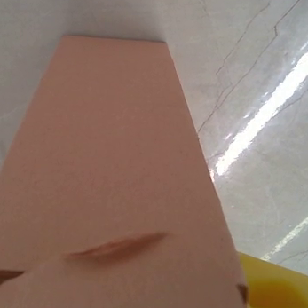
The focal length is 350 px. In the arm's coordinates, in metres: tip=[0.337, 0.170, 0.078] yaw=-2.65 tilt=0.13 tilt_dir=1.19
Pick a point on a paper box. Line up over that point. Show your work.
Paper box: at (112, 183)
Where the gripper would land: (127, 127)
Error right in the picture: about 0.001 m
Error up in the picture: about 0.034 m, ignoring height (the point only appears below the landing spot because of the viewpoint)
Picture right, in the arm's axes = (cos(yaw), sin(yaw)) = (cos(-2.65), sin(-2.65)) = (-0.882, -0.472)
Picture up, in the arm's axes = (-sin(yaw), cos(yaw)) = (0.472, -0.882)
Move = error right * picture right + error up * picture up = 0.001 * (-0.882, -0.472) + 0.034 * (0.472, -0.882) = (0.015, -0.030) m
Target = tip + move = (0.337, 0.170) + (0.015, -0.030) = (0.352, 0.140) m
Distance to move = sqrt(0.015^2 + (-0.030)^2) = 0.034 m
Lined up before moving (within 0.02 m)? 0.034 >= 0.02, so no
